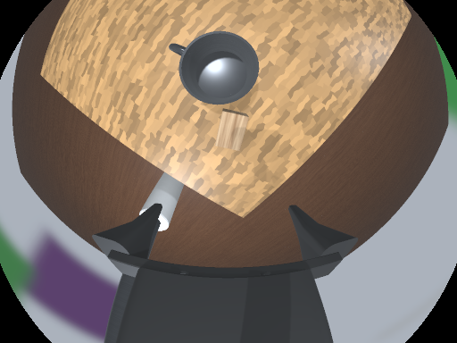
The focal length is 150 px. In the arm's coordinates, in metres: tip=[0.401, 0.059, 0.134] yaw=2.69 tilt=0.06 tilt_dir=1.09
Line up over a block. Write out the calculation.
Block: pixel (231, 129)
Spot straight below the gripper: (226, 137)
Error right in the picture ~ 0.008 m
Error up in the picture ~ 0.013 m
Picture right, in the arm's axes = (cos(yaw), sin(yaw)) = (cos(2.69), sin(2.69)) = (-0.900, 0.436)
Picture up, in the arm's axes = (-sin(yaw), cos(yaw)) = (-0.436, -0.900)
Move = error right * picture right + error up * picture up = 0.008 * (-0.900, 0.436) + 0.013 * (-0.436, -0.900) = (-0.013, -0.008) m
New position = tip + move = (0.401, 0.059) + (-0.013, -0.008) = (0.388, 0.051) m
Length of the move = sqrt((-0.013)**2 + (-0.008)**2) = 0.015 m
Lined up before moving (within 0.02 m)? 0.015 < 0.02, so yes
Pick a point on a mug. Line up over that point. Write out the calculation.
Mug: pixel (218, 67)
Spot straight below the gripper: (226, 137)
Error right in the picture ~ -0.015 m
Error up in the picture ~ 0.116 m
Picture right, in the arm's axes = (cos(yaw), sin(yaw)) = (cos(2.69), sin(2.69)) = (-0.900, 0.436)
Picture up, in the arm's axes = (-sin(yaw), cos(yaw)) = (-0.436, -0.900)
Move = error right * picture right + error up * picture up = -0.015 * (-0.900, 0.436) + 0.116 * (-0.436, -0.900) = (-0.037, -0.111) m
New position = tip + move = (0.401, 0.059) + (-0.037, -0.111) = (0.364, -0.052) m
Length of the move = sqrt((-0.037)**2 + (-0.111)**2) = 0.117 m
Lined up before moving (within 0.02 m)? 0.117 >= 0.02, so no
